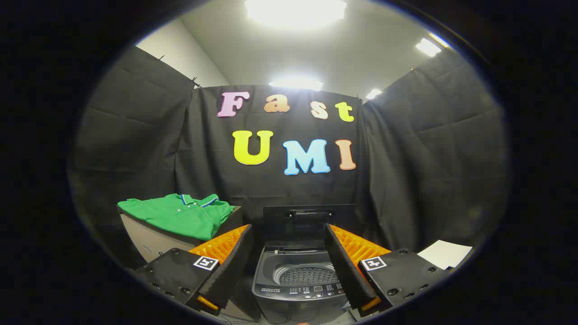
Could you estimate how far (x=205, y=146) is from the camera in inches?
39.48

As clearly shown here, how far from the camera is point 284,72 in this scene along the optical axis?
2.330 metres

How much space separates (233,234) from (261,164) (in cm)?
102.1

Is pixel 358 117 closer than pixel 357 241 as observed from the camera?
No

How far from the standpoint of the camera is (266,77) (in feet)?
8.109

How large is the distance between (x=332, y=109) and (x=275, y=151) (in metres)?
0.783

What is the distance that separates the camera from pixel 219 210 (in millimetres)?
380

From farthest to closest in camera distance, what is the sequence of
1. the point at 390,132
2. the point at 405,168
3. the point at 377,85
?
the point at 377,85
the point at 390,132
the point at 405,168

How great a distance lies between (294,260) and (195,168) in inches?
37.81

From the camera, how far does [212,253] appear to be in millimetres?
80

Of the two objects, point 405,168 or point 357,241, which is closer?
point 357,241

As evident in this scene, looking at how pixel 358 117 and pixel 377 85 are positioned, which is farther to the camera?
pixel 377 85

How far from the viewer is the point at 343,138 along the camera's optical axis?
4.182 ft

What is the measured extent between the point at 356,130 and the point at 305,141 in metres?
0.572

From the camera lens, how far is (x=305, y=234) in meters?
0.515

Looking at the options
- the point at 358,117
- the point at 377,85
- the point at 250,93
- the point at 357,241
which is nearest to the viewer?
the point at 357,241

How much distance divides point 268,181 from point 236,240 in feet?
3.266

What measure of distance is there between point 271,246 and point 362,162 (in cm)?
110.9

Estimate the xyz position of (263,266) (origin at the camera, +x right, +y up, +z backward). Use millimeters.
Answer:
(-105, -392, -403)

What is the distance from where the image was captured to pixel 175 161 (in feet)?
2.773

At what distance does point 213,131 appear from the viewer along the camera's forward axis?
1.039 metres

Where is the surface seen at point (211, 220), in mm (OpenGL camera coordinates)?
(-191, -140, -287)

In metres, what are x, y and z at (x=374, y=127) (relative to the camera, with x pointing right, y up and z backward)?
(0.814, 0.467, -1.265)
